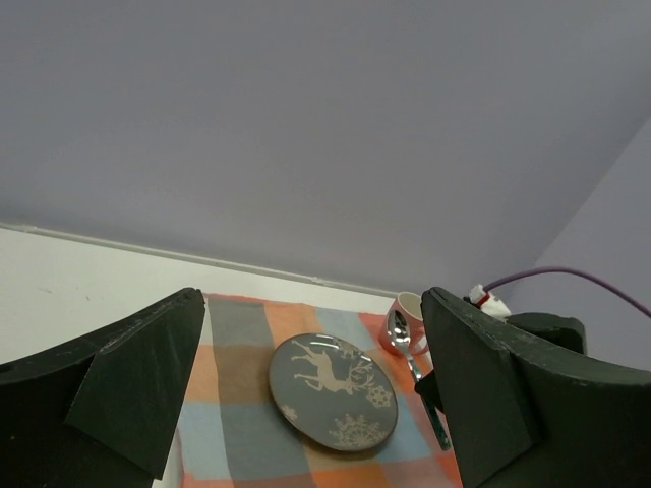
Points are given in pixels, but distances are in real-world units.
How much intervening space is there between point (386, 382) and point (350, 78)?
0.51 m

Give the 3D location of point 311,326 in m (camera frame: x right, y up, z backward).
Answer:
(-0.030, -0.139, -0.723)

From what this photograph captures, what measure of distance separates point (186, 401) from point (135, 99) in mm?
446

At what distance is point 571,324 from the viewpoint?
1.298ft

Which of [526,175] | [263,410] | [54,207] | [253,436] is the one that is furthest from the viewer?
[526,175]

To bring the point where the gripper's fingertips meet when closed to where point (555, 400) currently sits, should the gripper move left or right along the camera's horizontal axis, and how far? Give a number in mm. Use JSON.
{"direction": "right", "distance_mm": 43}

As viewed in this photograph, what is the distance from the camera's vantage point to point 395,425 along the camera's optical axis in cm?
59.1

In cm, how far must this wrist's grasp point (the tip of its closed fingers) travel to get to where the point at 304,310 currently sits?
61.2

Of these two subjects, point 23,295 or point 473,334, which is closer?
point 473,334

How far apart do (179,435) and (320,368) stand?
0.24 meters

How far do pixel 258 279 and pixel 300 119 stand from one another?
0.32 metres

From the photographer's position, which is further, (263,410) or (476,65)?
(476,65)

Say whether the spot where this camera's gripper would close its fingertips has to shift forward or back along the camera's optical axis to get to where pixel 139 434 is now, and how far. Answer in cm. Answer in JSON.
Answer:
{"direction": "back", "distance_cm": 4.8}

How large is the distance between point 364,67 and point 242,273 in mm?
434

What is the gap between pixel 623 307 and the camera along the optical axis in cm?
81.8

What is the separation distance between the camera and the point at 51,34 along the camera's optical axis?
529 millimetres

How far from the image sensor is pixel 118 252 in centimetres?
68.9

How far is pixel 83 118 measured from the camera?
597 mm

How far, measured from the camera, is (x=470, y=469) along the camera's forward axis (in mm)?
104

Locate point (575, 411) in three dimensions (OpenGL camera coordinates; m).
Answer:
(0.037, -0.024, -0.059)

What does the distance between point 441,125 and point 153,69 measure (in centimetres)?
49.9

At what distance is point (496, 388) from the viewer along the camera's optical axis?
8.7 cm

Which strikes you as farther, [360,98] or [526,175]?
[526,175]

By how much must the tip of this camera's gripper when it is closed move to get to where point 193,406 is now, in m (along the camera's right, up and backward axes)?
(-0.164, -0.181, -0.350)

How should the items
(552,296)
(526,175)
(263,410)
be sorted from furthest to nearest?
(552,296) → (526,175) → (263,410)

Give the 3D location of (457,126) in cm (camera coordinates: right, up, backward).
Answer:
(24.4, 23.4, -75.2)

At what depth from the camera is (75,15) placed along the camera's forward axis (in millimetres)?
524
